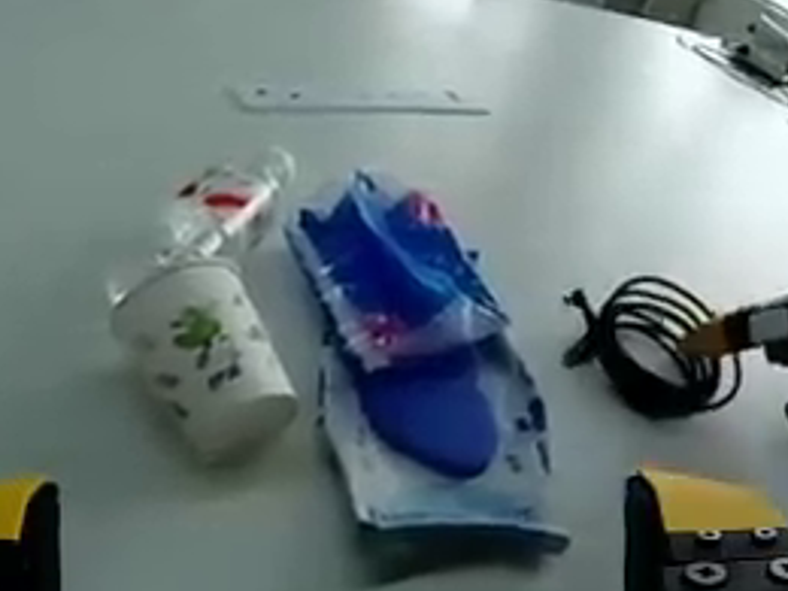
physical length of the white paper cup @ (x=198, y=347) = 3.6in
